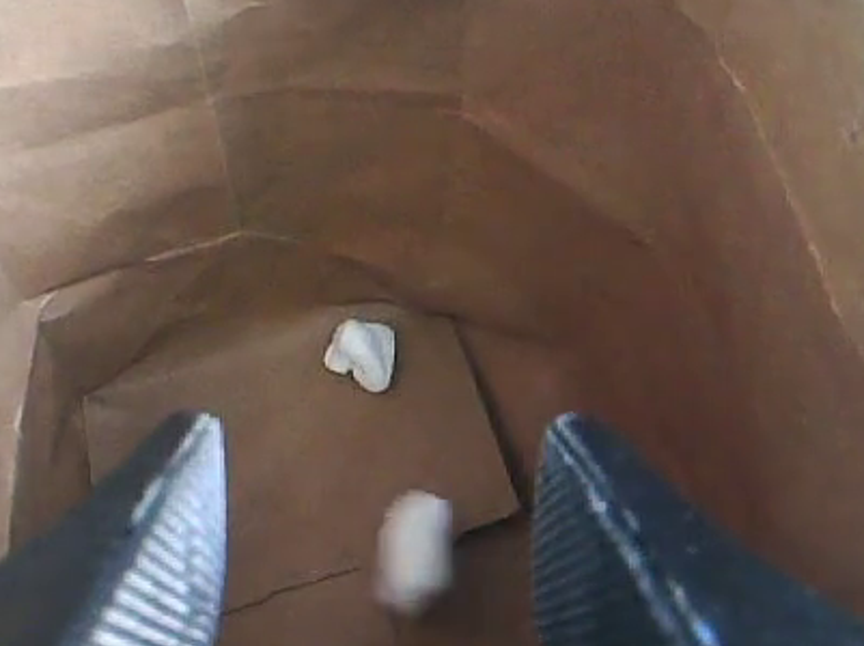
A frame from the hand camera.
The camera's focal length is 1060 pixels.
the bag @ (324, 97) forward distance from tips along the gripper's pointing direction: 0.18 m
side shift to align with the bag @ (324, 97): Left: 0.01 m
